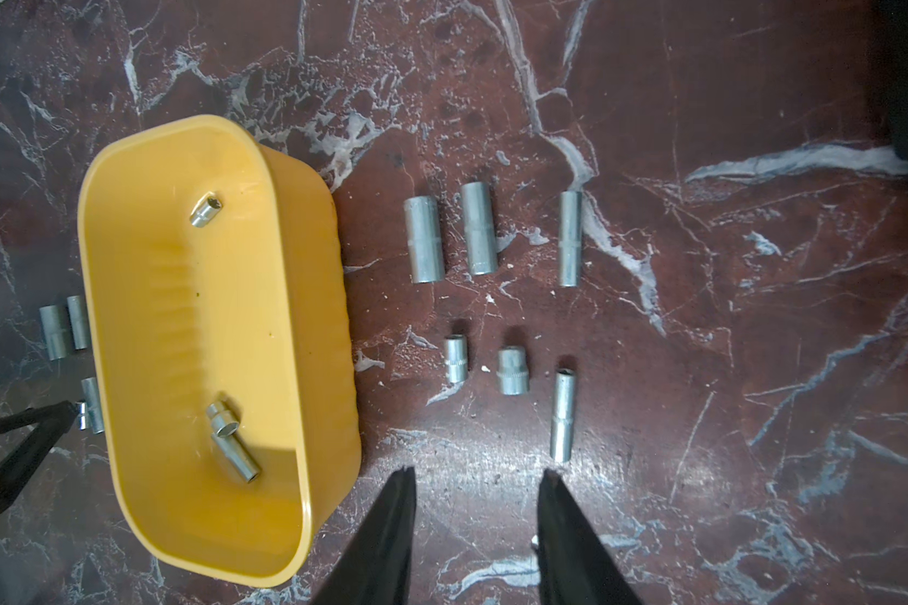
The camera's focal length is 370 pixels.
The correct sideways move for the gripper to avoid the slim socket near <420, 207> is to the right.
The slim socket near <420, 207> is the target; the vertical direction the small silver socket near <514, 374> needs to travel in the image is up.
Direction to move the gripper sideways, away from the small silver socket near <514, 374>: left.
